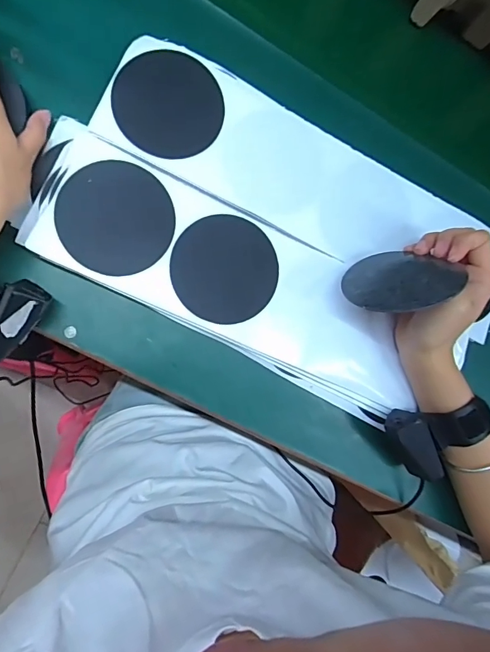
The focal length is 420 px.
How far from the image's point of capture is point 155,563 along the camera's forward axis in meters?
0.29

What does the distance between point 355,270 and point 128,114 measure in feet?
0.78

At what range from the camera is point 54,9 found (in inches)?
14.89

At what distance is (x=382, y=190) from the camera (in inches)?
15.95

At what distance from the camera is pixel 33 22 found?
1.224 feet

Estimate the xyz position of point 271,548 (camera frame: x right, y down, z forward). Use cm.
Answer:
(2.1, 17.4, 33.1)

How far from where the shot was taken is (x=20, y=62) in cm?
36.7

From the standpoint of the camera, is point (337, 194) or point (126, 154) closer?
point (126, 154)

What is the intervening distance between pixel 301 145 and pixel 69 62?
22.1 cm

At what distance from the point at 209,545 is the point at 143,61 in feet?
1.32

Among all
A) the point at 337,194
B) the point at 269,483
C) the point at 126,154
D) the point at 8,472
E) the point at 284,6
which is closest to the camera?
the point at 126,154

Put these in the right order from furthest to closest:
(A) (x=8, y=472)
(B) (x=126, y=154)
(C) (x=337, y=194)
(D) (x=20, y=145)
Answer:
(A) (x=8, y=472) → (C) (x=337, y=194) → (B) (x=126, y=154) → (D) (x=20, y=145)

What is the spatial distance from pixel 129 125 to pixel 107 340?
187 millimetres

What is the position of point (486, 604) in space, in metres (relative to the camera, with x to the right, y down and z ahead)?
(0.171, 0.198, 0.300)

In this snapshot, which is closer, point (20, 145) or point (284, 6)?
point (20, 145)

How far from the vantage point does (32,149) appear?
0.34 metres

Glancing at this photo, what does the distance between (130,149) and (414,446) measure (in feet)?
1.17

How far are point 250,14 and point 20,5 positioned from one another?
0.956 feet

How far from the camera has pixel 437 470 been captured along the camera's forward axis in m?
0.39

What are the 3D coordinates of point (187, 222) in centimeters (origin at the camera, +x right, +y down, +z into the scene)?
(-5.0, -9.0, 36.9)

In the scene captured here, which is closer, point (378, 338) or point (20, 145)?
point (20, 145)

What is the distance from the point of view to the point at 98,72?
385 millimetres

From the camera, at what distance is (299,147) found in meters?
0.39
